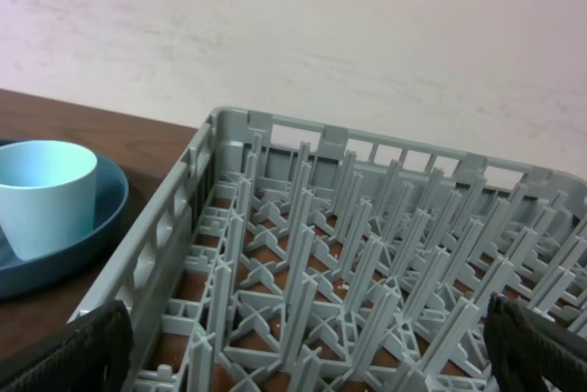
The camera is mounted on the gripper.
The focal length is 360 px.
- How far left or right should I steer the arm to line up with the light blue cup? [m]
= left: 0.218
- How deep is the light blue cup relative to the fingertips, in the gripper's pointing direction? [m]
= 0.200
